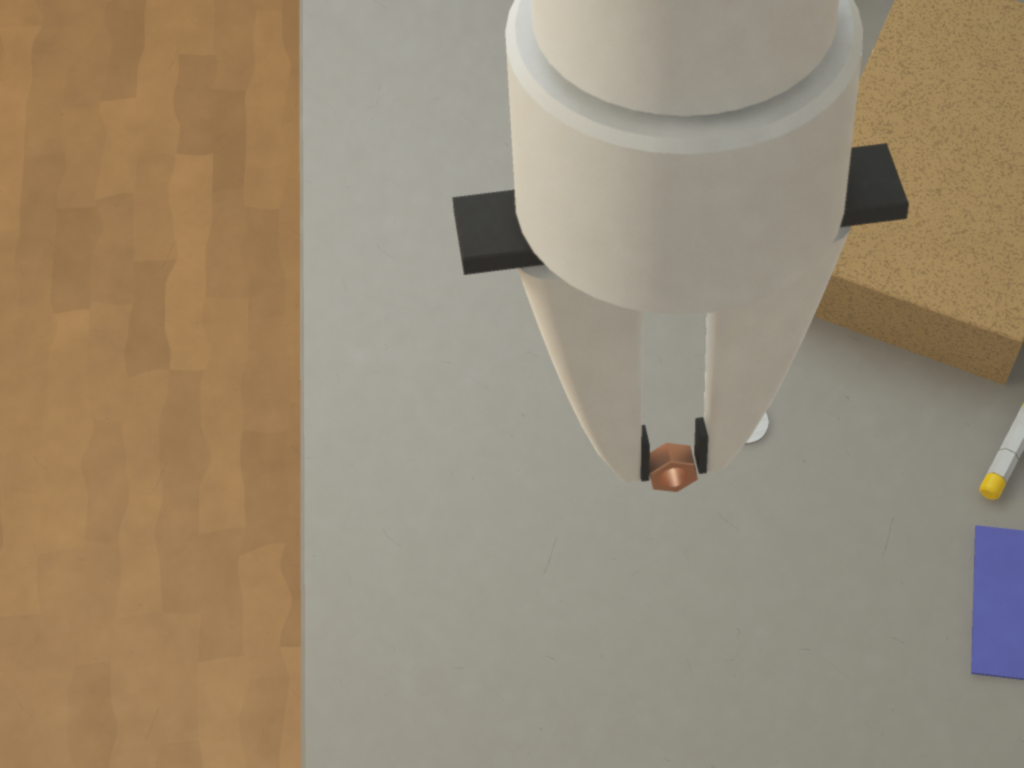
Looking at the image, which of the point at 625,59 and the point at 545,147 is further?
the point at 545,147

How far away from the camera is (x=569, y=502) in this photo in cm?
92.0

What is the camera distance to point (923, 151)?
3.132ft

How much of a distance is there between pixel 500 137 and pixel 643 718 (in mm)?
306

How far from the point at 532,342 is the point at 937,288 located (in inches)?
7.37

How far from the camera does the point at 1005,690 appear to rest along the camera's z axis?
876mm

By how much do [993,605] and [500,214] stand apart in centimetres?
47.7

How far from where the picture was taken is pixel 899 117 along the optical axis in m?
0.96

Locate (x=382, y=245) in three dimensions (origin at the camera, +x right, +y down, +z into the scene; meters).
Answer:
(-0.062, -0.067, 0.985)

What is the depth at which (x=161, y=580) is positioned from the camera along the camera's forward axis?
1.70 m

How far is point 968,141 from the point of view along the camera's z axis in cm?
95.7

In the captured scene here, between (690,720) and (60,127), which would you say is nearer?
(690,720)

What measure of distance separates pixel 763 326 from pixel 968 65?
512 millimetres

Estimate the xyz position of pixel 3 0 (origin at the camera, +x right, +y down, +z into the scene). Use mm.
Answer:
(-492, -371, 1982)

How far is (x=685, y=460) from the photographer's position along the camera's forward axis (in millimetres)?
563

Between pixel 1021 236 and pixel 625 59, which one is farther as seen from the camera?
pixel 1021 236

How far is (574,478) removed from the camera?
926 mm
